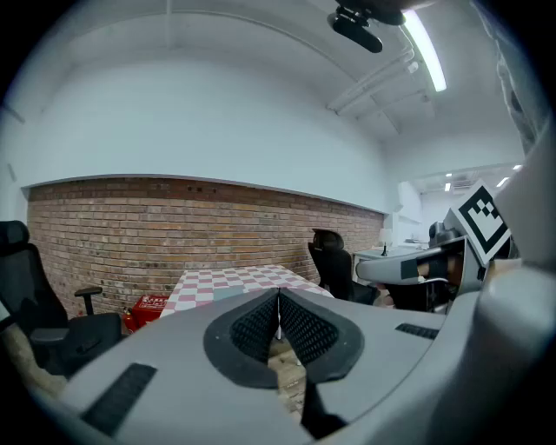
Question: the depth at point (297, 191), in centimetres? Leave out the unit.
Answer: 116.9

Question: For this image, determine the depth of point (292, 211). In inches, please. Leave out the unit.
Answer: 50.8

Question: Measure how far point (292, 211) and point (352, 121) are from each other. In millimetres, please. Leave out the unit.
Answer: 2071

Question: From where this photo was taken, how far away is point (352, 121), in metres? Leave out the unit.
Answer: 1.745

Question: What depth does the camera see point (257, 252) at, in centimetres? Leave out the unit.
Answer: 112.4

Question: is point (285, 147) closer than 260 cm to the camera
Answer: Yep.

